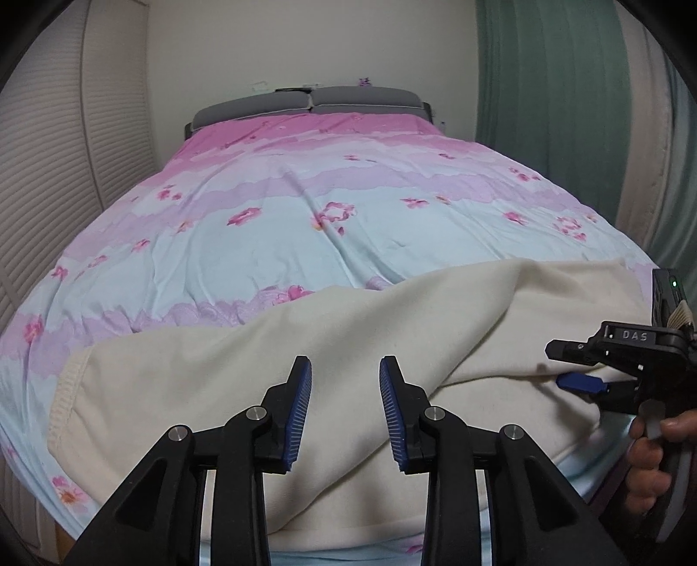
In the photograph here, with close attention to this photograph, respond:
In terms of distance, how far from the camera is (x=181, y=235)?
0.44m

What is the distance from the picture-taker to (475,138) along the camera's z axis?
6.710 feet

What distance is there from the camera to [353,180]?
1.767 feet

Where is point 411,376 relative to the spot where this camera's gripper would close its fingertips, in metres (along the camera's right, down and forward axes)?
(0.050, 0.025, 0.064)

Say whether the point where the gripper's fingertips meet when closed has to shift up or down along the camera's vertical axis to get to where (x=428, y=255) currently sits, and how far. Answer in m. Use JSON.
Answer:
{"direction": "up", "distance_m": 0.093}

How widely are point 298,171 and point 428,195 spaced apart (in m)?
0.32

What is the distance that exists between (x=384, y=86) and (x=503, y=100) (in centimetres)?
98.5

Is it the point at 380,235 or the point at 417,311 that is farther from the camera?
the point at 380,235

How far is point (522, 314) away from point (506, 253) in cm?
13.7

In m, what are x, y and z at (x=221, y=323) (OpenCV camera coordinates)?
(-0.141, 0.030, 0.284)

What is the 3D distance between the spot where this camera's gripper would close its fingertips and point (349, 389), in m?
0.07

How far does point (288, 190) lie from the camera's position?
0.52 metres

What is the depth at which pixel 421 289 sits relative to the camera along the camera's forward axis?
0.26 metres

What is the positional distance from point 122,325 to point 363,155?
0.72 meters

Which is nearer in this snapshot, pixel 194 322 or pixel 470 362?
pixel 470 362

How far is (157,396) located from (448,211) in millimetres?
493

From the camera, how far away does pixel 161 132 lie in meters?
1.58

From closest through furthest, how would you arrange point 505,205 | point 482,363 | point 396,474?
point 396,474 < point 482,363 < point 505,205

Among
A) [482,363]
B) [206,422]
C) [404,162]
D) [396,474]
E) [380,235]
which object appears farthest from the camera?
[404,162]

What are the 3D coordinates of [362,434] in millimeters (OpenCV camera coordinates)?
(12, 92, 164)

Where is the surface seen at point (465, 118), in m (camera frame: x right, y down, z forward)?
(1.135, -1.673, 1.929)

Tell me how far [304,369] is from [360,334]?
123mm

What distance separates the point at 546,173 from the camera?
1.34m

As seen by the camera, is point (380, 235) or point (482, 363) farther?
point (380, 235)

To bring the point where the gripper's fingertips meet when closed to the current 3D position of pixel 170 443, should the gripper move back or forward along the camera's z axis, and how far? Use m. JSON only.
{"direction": "back", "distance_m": 0.072}

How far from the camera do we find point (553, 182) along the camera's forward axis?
1312 mm

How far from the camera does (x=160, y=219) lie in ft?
1.65
